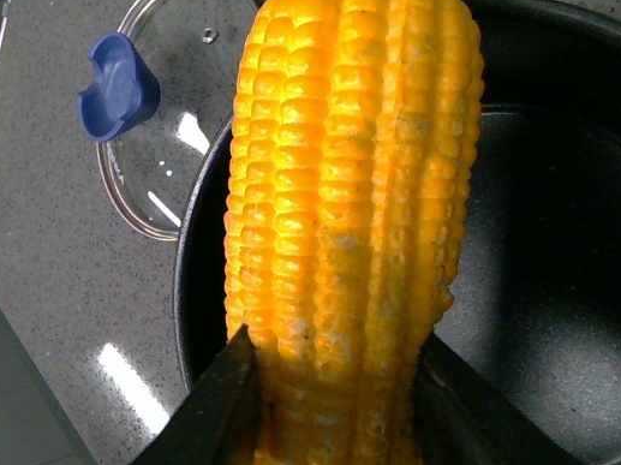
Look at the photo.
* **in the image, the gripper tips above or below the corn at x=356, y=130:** below
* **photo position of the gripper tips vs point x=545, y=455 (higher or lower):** higher
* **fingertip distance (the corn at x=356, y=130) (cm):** 4
